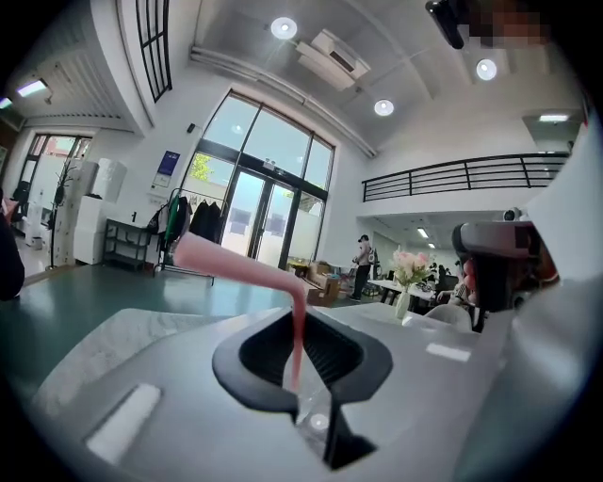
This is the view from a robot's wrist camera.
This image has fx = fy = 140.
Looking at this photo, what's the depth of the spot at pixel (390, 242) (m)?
Close to 6.01 metres.
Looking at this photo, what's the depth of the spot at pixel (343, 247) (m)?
Close to 4.14 metres.
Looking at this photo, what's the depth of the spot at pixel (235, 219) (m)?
Close to 2.82 metres.
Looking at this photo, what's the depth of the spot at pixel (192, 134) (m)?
Close to 1.92 metres.
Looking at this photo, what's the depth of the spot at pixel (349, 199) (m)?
Close to 4.14 metres.
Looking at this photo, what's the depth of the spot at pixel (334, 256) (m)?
Close to 4.01 metres.
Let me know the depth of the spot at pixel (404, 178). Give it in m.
Somewhere near 3.24 metres.
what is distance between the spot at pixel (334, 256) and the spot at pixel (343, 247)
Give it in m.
About 0.42 metres apart.
